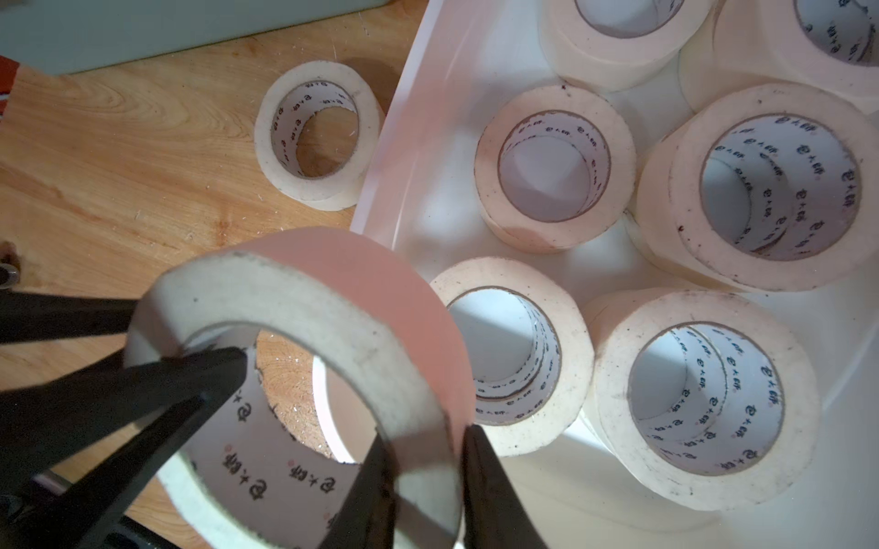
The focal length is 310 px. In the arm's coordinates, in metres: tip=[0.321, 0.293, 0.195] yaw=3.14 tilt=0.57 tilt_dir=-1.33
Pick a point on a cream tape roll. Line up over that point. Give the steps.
Cream tape roll: at (703, 406)
Going straight down, the gripper lands at: (433, 445)
Gap right in the image ≈ 0.172 m
Gap up in the image ≈ -0.028 m (measured parallel to the ground, though from here the point appears above the landing spot)
Image right, in the arm's axes = (cos(yaw), sin(yaw)) = (cos(3.14), sin(3.14)) = (-1.000, 0.002)
Image up, in the arm's axes = (-sin(yaw), cos(yaw)) = (-0.002, -1.000)
Move = gap right × image right + gap up × image up = 0.172 × (-1.000, 0.002) + (-0.028) × (-0.002, -1.000) = (-0.172, 0.028) m
Target = tip + move = (0.321, 0.293) + (-0.172, 0.028) = (0.149, 0.321) m
Distance to move = √((-0.172)² + 0.028²) = 0.174 m
Lined up before the move (within 0.02 m)? 0.174 ≥ 0.02, so no
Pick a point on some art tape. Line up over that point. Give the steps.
Art tape: at (755, 210)
Going straight down, the gripper lands at: (433, 445)
Gap right in the image ≈ 0.223 m
Gap up in the image ≈ 0.106 m
Image right, in the arm's axes = (cos(yaw), sin(yaw)) = (cos(3.14), sin(3.14)) = (-1.000, 0.002)
Image up, in the arm's axes = (-sin(yaw), cos(yaw)) = (-0.002, -1.000)
Move = gap right × image right + gap up × image up = 0.223 × (-1.000, 0.002) + 0.106 × (-0.002, -1.000) = (-0.223, -0.106) m
Target = tip + move = (0.321, 0.293) + (-0.223, -0.106) = (0.098, 0.187) m
Distance to move = √((-0.223)² + (-0.106)²) = 0.247 m
Lined up before the move (within 0.02 m)? 0.247 ≥ 0.02, so no
